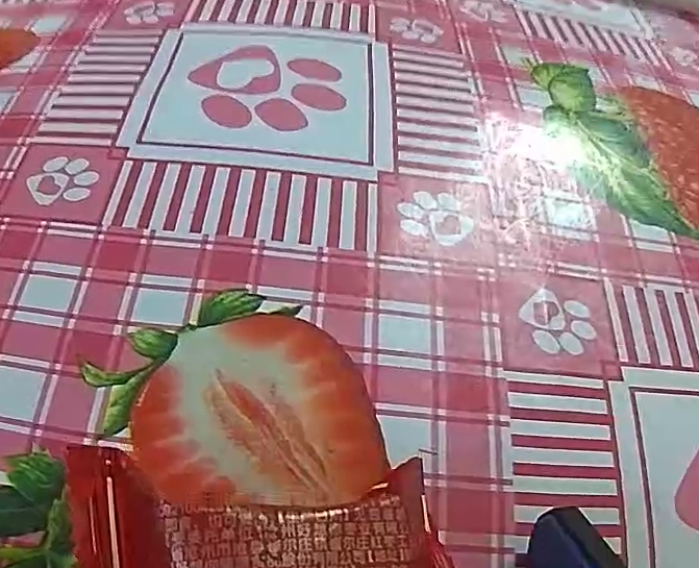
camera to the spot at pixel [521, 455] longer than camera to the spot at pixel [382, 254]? No.
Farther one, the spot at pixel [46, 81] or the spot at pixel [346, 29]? spot at pixel [346, 29]
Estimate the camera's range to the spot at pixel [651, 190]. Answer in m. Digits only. 0.183
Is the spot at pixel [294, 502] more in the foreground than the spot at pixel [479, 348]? Yes.
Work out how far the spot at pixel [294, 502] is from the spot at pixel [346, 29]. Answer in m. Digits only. 0.165
